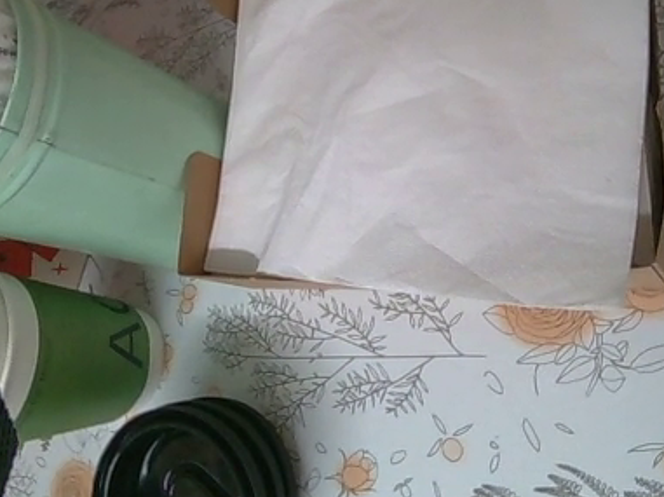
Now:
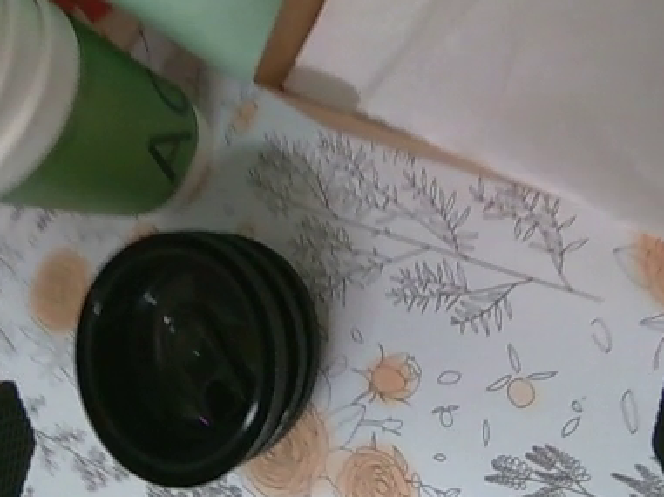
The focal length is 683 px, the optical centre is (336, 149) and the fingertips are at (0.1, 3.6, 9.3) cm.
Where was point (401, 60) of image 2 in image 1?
[278, 224]
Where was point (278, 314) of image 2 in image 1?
[247, 449]
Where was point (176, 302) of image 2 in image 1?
[168, 470]
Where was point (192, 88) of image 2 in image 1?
[139, 287]
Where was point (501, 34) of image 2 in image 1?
[338, 185]
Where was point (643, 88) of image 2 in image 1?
[438, 197]
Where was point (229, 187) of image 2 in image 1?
[190, 360]
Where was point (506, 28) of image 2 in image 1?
[341, 180]
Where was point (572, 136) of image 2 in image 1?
[402, 246]
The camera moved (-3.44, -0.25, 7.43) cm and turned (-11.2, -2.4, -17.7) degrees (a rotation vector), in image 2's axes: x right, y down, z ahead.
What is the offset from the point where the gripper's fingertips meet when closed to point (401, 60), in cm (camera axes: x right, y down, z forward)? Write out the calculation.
Match in image 1: (278, 224)
Lens distortion: small
With the camera's turn undone = (278, 224) rotated by (11.2, 2.4, 17.7) degrees = (307, 75)
Parallax in x = 307 - 401 = -94 px
Pixels from centre = 307 - 336 = -29 px
Depth = (focal length · move right - pixels from centre · move ahead) / parallax = (683 · (-3.44) - (-29) · 7.43) / (-94) = (-2349.52 - (-215.47)) / (-94) = -2134.05 / (-94) = 22.7 cm
Right of the camera = (x - centre x) · depth / focal length = (401 - 336) · 22.7 / 683 = 2.2 cm
Down from the camera = (y - centre y) · depth / focal length = (60 - 149) · 22.7 / 683 = -3.0 cm
Offset = (right, down, depth) - fingertips = (2.2, -3.0, 22.7) - (0.1, 3.6, 9.3) = (2.1, -6.6, 13.4) cm
Between the fingers? no
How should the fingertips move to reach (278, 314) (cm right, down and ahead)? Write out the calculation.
Match in image 1: (247, 449)
Lens distortion: small
With the camera's turn undone = (247, 449) rotated by (11.2, 2.4, 17.7) degrees = (218, 268)
Parallax in x = 218 - 278 = -60 px
Pixels from centre = 218 - 336 = -118 px
Depth = (focal length · move right - pixels from centre · move ahead) / parallax = (683 · (-3.44) - (-118) · 7.43) / (-60) = (-2349.52 - (-876.74)) / (-60) = -1472.78 / (-60) = 24.5 cm
Right of the camera = (x - centre x) · depth / focal length = (278 - 336) · 24.5 / 683 = -2.1 cm
Down from the camera = (y - centre y) · depth / focal length = (314 - 149) · 24.5 / 683 = 5.9 cm
Offset = (right, down, depth) - fingertips = (-2.1, 5.9, 24.5) - (0.1, 3.6, 9.3) = (-2.2, 2.3, 15.2) cm
Between the fingers? no
